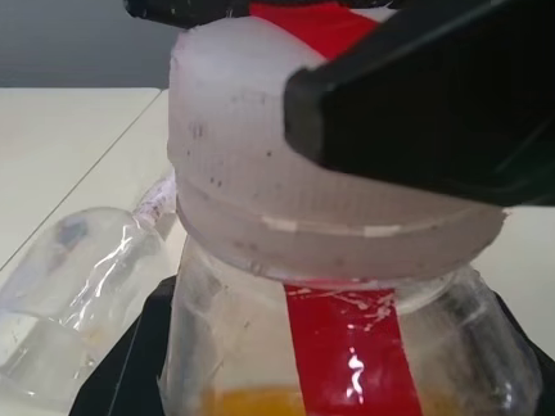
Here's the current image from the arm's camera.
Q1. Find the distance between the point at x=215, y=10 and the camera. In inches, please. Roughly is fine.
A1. 3 in

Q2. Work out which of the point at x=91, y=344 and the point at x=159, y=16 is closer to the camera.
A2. the point at x=159, y=16

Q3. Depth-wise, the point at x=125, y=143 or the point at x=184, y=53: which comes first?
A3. the point at x=184, y=53

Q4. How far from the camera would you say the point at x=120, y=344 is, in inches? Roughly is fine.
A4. 3 in

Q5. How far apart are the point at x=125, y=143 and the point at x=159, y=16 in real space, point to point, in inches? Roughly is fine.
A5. 18 in

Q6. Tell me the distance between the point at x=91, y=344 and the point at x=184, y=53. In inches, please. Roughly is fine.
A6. 8 in

